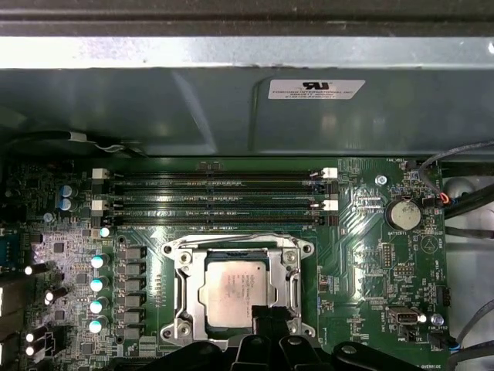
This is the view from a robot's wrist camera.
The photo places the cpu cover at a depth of twenty centimetres.
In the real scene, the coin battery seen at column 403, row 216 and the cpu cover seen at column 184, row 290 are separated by fifteen centimetres, point to point.
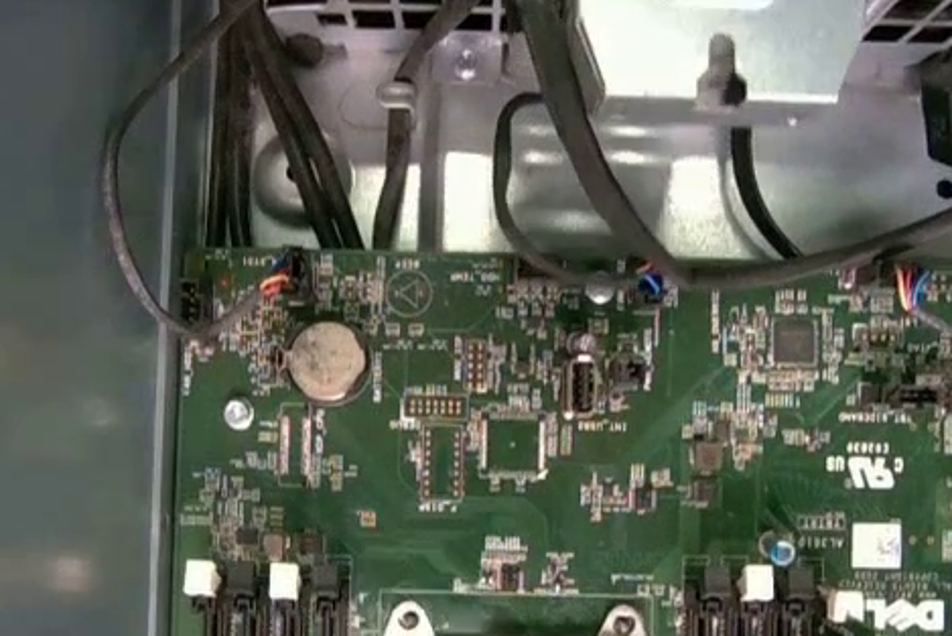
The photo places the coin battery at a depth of twenty-one centimetres.
